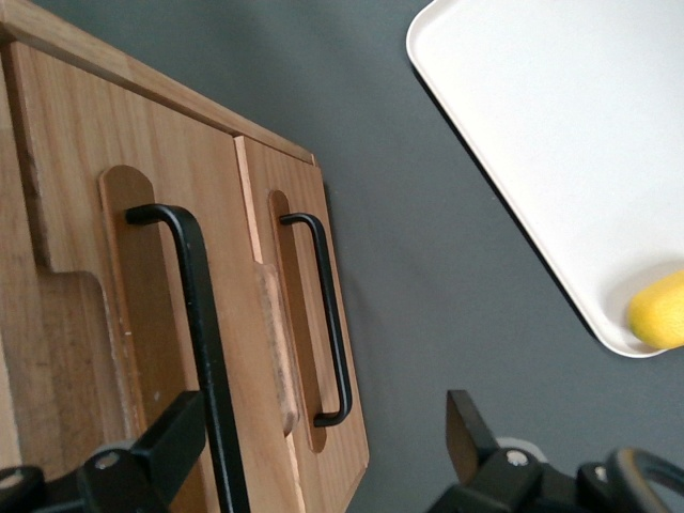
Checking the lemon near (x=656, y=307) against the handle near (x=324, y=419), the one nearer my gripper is the handle.
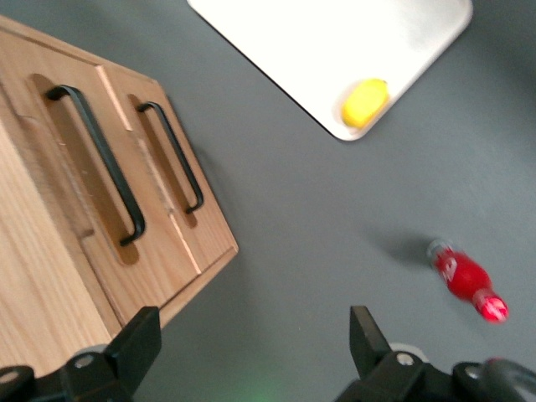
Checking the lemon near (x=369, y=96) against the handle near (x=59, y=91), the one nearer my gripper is the handle.
